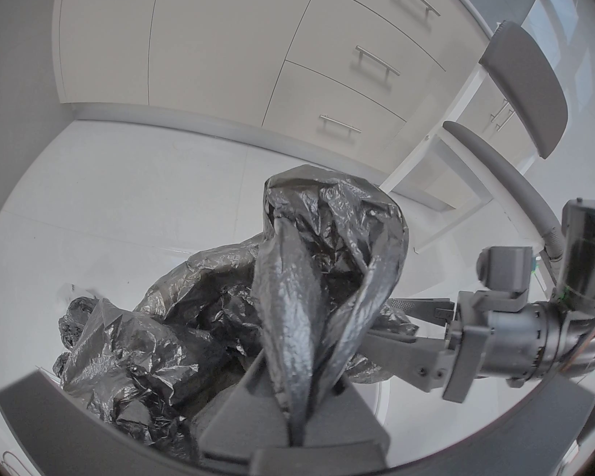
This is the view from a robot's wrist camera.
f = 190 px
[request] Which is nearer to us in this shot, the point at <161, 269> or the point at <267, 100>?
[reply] The point at <161, 269>
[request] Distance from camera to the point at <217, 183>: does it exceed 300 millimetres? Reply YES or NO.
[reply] YES
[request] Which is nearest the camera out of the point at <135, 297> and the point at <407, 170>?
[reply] The point at <135, 297>
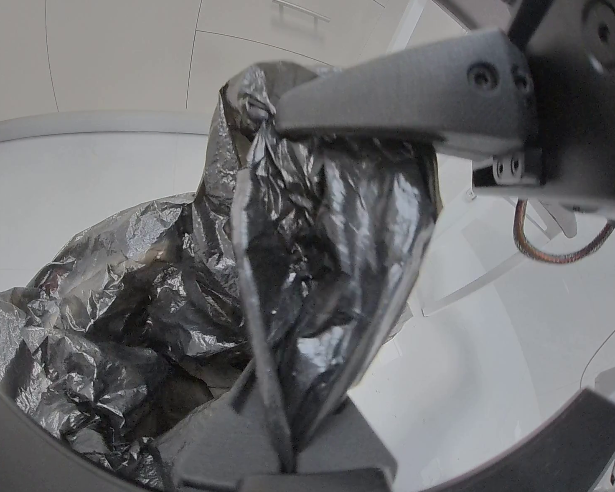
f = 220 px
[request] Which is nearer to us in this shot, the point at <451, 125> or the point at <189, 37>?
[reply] The point at <451, 125>
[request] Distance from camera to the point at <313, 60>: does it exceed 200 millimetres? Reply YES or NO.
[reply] YES
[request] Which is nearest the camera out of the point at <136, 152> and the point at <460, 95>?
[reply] The point at <460, 95>
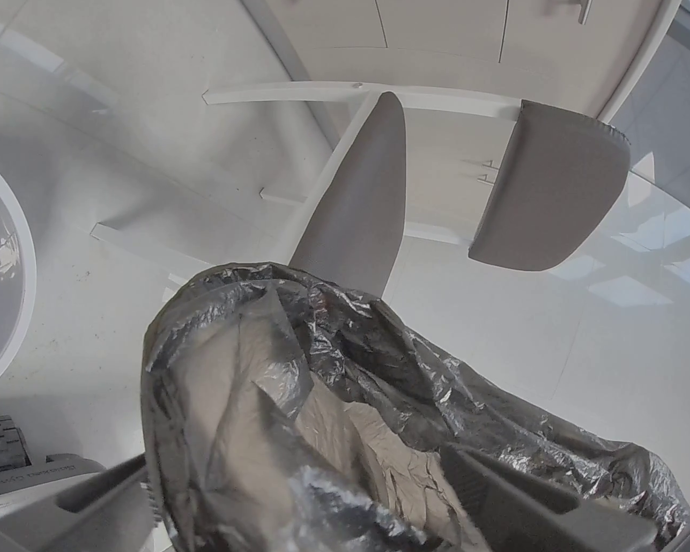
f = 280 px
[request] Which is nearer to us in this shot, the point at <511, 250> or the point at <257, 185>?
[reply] The point at <511, 250>
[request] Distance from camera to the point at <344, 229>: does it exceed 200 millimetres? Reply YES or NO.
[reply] YES
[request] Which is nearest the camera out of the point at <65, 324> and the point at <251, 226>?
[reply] The point at <65, 324>
